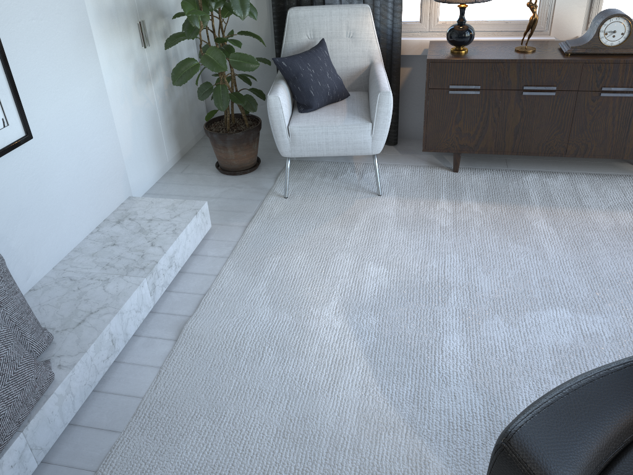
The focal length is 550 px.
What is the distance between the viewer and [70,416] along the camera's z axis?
1596 mm

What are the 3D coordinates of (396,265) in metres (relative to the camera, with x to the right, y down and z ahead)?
(0.32, 0.20, 2.21)

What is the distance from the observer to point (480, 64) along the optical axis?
8.47ft

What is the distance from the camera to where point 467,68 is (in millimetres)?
2604

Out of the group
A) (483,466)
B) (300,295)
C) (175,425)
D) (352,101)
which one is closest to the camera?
(483,466)

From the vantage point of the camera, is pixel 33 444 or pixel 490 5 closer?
pixel 33 444

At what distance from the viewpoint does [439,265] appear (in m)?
2.18

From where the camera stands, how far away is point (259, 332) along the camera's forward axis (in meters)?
1.90

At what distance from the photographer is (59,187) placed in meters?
2.06

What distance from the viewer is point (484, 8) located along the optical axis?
9.62 feet

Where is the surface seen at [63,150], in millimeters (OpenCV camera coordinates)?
(-956, -246, 2074)

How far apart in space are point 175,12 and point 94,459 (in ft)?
7.89

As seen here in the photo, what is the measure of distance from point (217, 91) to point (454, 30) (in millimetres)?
1183

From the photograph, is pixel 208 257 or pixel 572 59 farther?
pixel 572 59

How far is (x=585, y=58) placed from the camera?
249 centimetres

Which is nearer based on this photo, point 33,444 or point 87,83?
point 33,444

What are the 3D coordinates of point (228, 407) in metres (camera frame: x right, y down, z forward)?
(-0.26, 0.57, 1.63)

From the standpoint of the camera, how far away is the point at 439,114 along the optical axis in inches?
108

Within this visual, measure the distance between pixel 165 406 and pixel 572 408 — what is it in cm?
114

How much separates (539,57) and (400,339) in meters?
1.54

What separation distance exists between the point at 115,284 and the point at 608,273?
1.83 metres

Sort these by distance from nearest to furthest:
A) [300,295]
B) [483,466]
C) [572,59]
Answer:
[483,466] → [300,295] → [572,59]

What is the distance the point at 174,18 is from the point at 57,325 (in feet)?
6.41
